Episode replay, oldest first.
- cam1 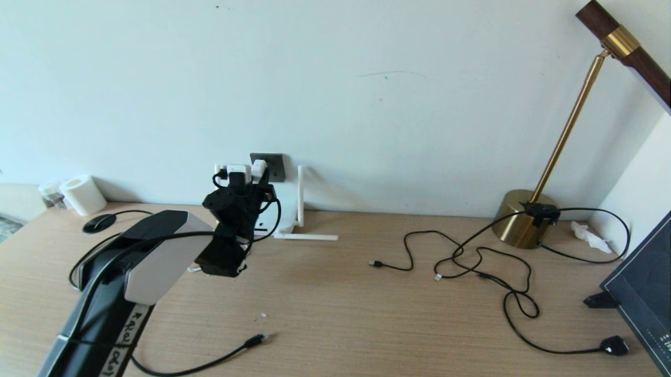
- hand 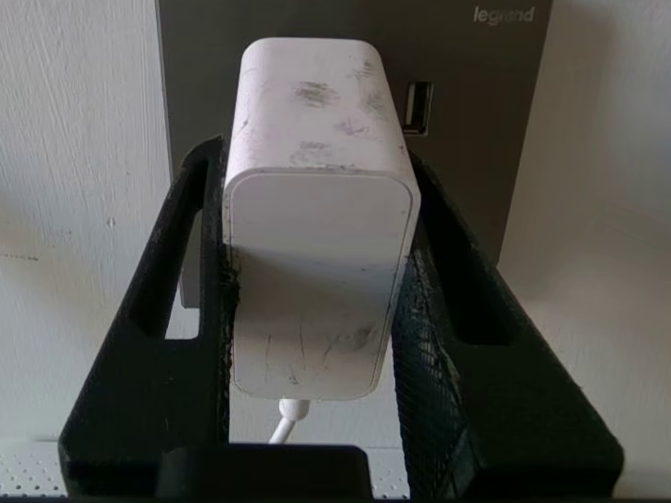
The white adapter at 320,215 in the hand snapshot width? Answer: approx. 0.029 m
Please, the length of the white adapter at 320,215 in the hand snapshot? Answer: approx. 0.070 m
